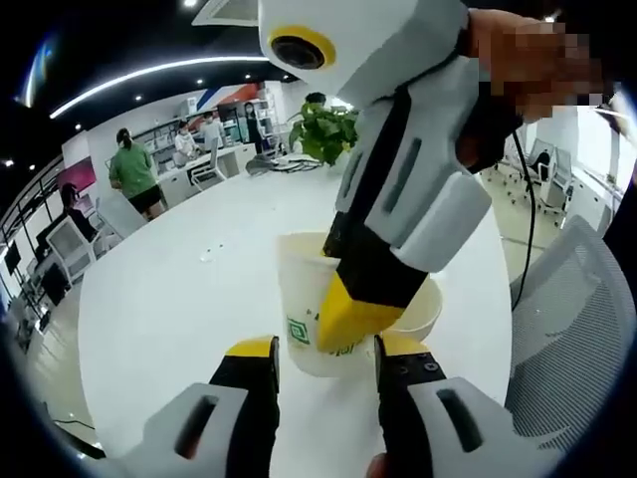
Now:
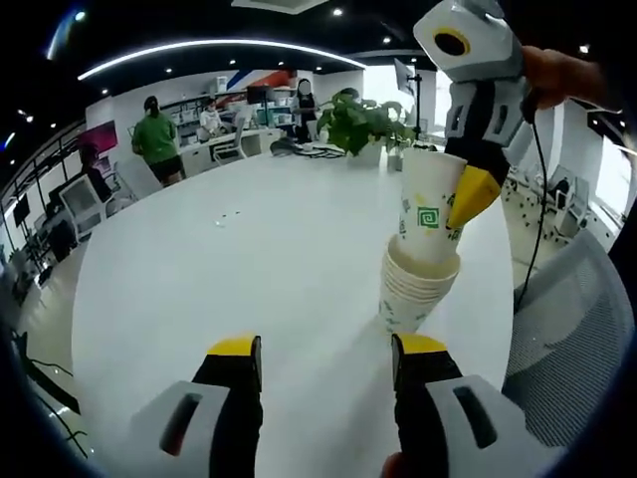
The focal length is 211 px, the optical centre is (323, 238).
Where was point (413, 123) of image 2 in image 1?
hidden
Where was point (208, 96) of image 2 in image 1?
[180, 119]
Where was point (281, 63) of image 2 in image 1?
[247, 76]
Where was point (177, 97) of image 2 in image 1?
[150, 123]
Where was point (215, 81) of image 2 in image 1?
[185, 103]
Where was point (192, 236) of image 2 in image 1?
[180, 277]
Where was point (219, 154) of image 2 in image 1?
[197, 178]
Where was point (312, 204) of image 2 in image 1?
[294, 226]
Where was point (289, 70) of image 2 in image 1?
[256, 82]
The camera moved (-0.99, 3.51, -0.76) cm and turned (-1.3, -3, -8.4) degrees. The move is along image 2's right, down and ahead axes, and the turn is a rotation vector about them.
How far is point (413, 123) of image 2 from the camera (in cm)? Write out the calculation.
Same point in image 1: hidden, so can't triangulate
Depth by eye ≈ 193.4 cm
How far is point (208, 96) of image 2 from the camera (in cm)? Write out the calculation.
Same point in image 1: (180, 119)
Lens distortion: too large to triangulate
Depth by eye ≈ 365.6 cm
